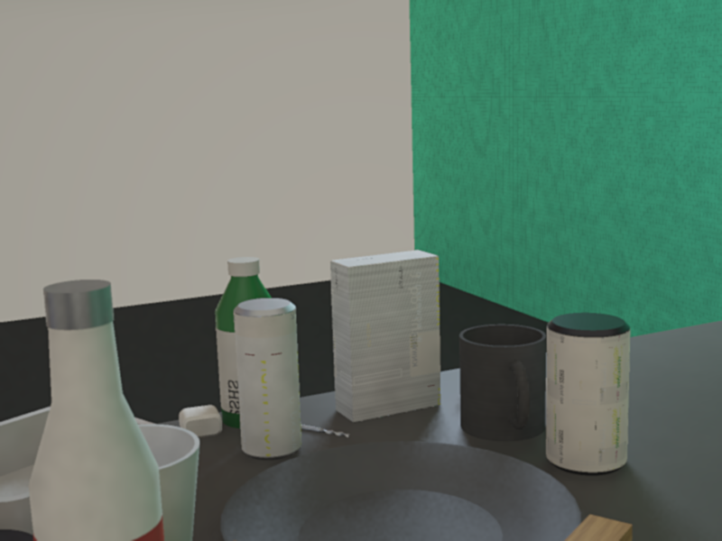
I'm trying to figure out how much farther back the mug at pixel (503, 382) is than pixel (70, 519). Any idea? Round it.
Answer:
about 0.41 m
Find the depth of the can at pixel (268, 378). Round it.
Answer:
about 0.80 m
Which is the more distant of pixel (620, 400) and the plug at pixel (201, 420)?
Answer:
the plug at pixel (201, 420)
Is pixel (37, 435) less than 0.6 m away from where the picture was taken?
Answer:
no
